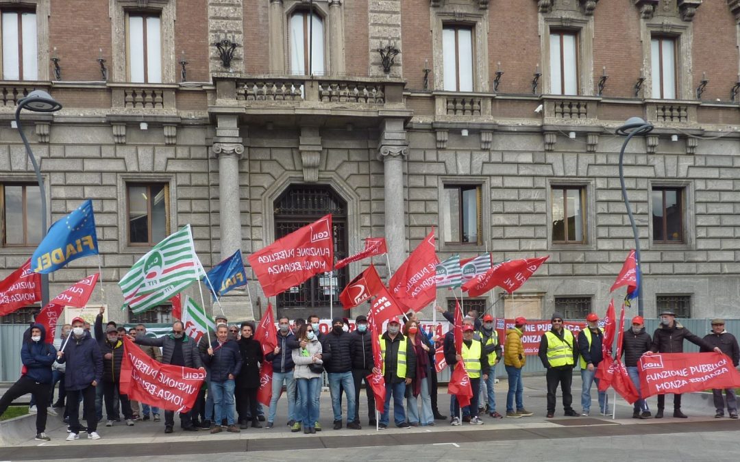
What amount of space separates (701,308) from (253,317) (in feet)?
47.2

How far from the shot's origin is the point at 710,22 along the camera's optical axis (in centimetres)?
2788

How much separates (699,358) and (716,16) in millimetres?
16977

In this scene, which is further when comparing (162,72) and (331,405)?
(162,72)

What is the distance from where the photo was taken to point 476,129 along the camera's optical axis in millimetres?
25250

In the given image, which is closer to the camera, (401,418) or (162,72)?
(401,418)

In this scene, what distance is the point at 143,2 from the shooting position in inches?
944

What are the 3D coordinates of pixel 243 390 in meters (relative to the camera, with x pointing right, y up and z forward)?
(-2.21, -2.80, 14.66)

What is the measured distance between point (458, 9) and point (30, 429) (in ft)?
58.2

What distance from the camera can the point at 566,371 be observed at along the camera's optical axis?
15250mm

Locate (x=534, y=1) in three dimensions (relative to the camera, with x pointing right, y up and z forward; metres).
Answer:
(5.18, 7.27, 26.45)

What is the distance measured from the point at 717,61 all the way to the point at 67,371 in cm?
2323

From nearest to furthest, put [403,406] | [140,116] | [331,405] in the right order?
1. [403,406]
2. [331,405]
3. [140,116]

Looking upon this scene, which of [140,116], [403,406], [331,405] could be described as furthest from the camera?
[140,116]

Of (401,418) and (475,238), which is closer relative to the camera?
(401,418)

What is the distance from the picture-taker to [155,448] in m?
12.5

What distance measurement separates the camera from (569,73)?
88.6 ft

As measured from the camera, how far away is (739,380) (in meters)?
14.7

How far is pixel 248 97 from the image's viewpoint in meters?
23.4

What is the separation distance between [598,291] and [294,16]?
12579 millimetres

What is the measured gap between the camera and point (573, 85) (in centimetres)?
2698

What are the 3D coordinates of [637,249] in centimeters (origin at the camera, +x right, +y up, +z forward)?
(782, -54, 2448)

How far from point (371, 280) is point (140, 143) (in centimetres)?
1108
